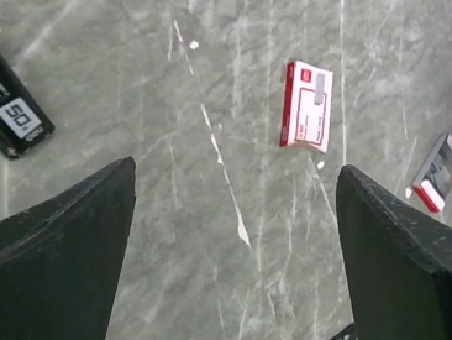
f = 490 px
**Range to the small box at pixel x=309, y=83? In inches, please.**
In this image, the depth of the small box at pixel x=309, y=83 is roughly 15.1in.

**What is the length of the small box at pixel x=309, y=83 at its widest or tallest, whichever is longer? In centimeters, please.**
A ruler laid along the small box at pixel x=309, y=83 would read about 6.1cm.

